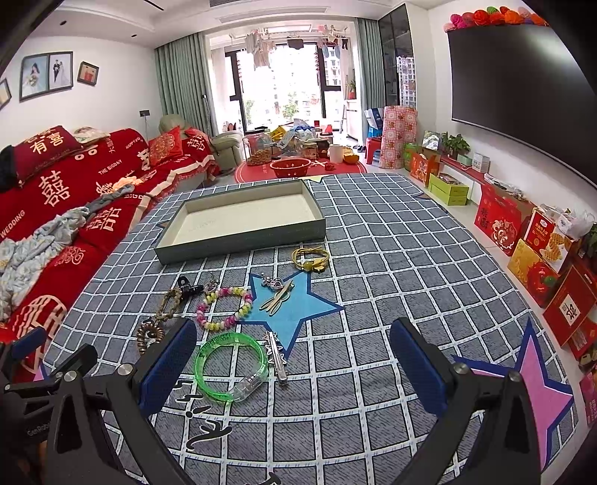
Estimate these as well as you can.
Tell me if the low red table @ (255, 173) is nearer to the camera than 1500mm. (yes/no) yes
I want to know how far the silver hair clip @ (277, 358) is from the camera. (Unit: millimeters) Maybe 203mm.
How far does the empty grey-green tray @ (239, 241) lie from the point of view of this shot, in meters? About 0.352m.
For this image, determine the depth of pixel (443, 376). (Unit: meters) 0.057m, roughly.
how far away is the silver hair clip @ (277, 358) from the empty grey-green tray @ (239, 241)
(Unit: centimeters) Roughly 20.2cm.
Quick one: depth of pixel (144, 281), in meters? That's 0.324m.
